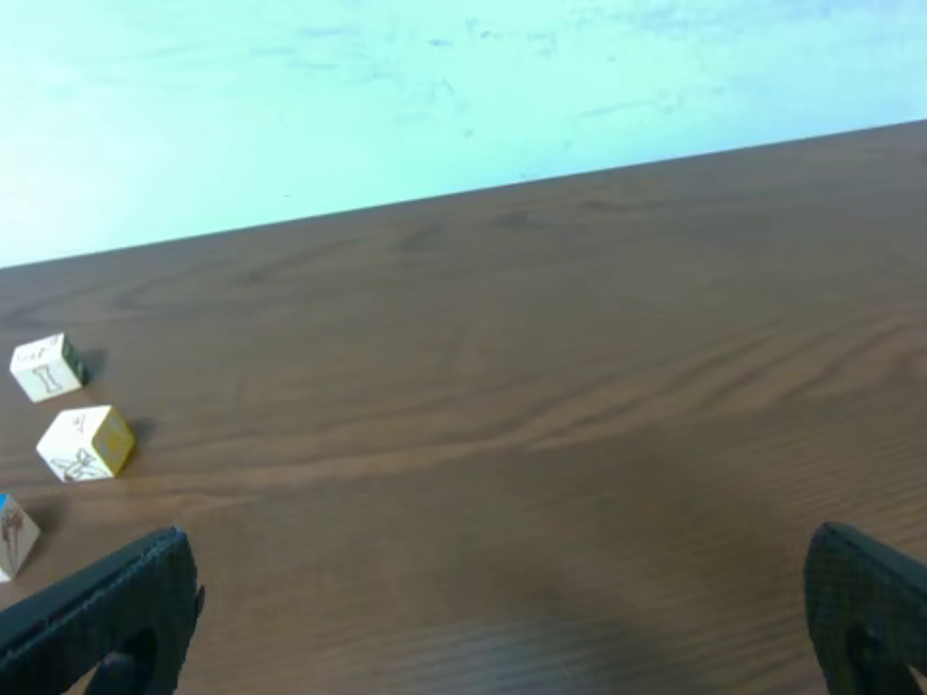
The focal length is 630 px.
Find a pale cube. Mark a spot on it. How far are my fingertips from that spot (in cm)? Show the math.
Where the fingertips would meet: at (489, 574), depth ≈ 9.5 cm
Pale cube: at (47, 367), depth ≈ 40.0 cm
Forward = object depth − fingertip depth = 40.0 − 9.5 = 30.5 cm
Right of the fingertips ≈ -28.5 cm
Down from the fingertips ≈ -2.0 cm
Straight-line distance = √(forward² + right² + down²) = √(30.5² + (-28.5)² + (-2.0)²) = 41.8 cm
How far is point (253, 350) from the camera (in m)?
0.433
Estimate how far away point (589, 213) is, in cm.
54.3
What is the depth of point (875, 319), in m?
0.387
